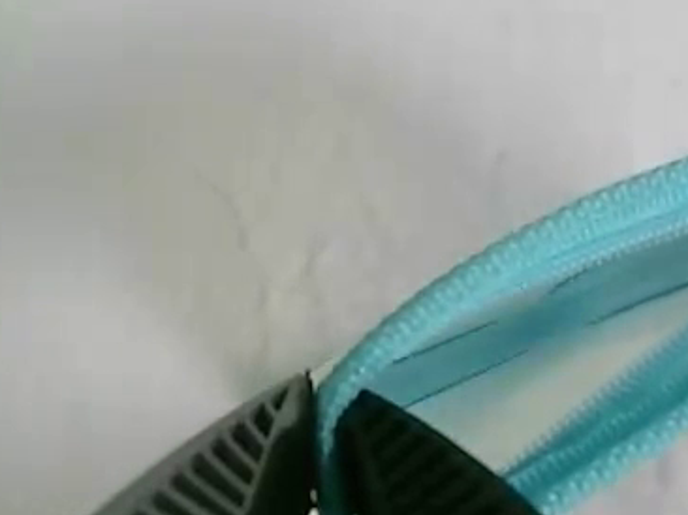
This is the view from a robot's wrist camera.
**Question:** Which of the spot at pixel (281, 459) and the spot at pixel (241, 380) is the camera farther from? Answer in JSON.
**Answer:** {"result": "spot at pixel (241, 380)"}

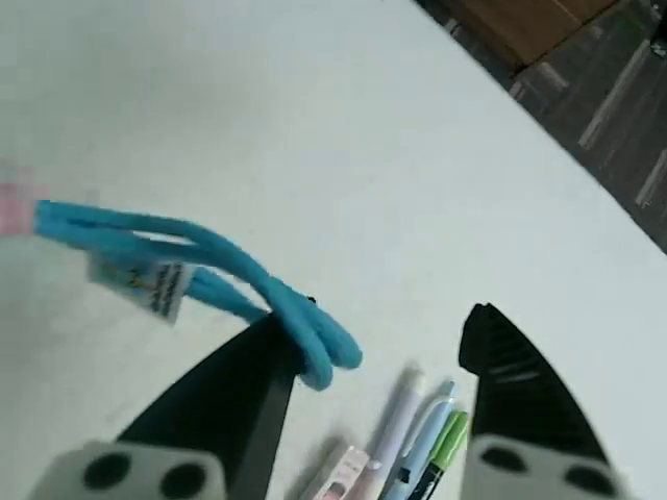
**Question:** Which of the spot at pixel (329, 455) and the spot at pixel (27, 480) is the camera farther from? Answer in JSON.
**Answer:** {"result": "spot at pixel (329, 455)"}

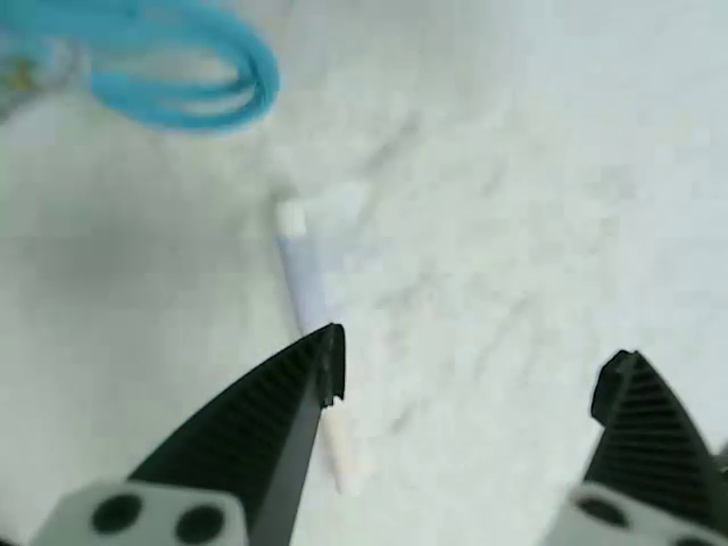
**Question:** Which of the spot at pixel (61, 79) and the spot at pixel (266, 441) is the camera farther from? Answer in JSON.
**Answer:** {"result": "spot at pixel (61, 79)"}

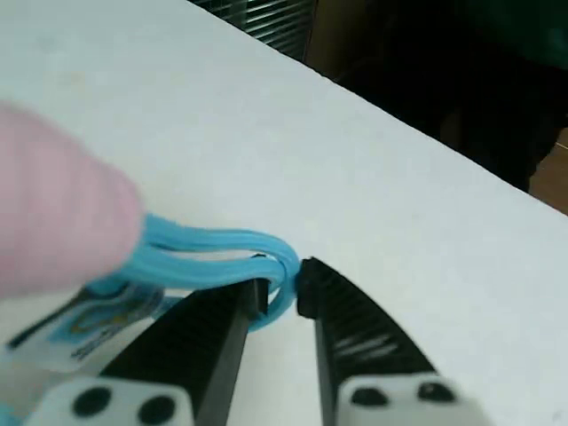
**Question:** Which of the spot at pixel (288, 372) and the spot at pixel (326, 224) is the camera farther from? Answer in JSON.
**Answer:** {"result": "spot at pixel (326, 224)"}

